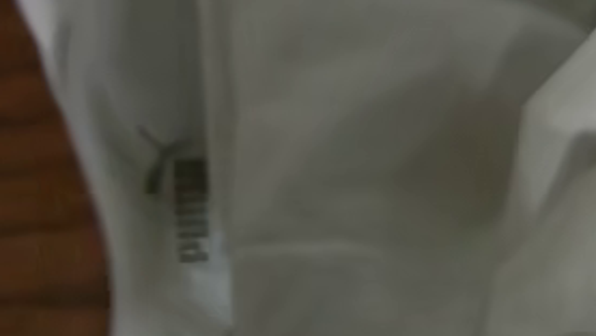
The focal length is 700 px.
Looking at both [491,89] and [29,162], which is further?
[29,162]

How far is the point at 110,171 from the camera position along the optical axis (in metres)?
0.14

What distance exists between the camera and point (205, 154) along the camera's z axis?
151mm

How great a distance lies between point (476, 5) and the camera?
0.438ft

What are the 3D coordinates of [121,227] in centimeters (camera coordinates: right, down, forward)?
(-3.2, 1.2, 14.2)

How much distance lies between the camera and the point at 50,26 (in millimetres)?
149

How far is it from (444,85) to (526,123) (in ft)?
0.06

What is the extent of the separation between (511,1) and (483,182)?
3.7 cm

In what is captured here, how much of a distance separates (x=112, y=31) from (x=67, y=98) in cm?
1.6

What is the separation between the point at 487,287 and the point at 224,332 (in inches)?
2.13

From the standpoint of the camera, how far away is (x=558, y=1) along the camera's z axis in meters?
0.14

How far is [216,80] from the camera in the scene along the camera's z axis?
0.454 ft

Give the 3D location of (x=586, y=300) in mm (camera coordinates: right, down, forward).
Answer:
(57, 26, 129)

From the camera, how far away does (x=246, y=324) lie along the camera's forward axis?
13.8 cm

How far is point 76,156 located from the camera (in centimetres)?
15.5

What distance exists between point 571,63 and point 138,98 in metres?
0.09

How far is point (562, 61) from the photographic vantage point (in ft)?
0.44

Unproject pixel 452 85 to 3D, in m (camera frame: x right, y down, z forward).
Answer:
(0.030, -0.016, 0.135)

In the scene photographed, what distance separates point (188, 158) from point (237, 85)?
22mm
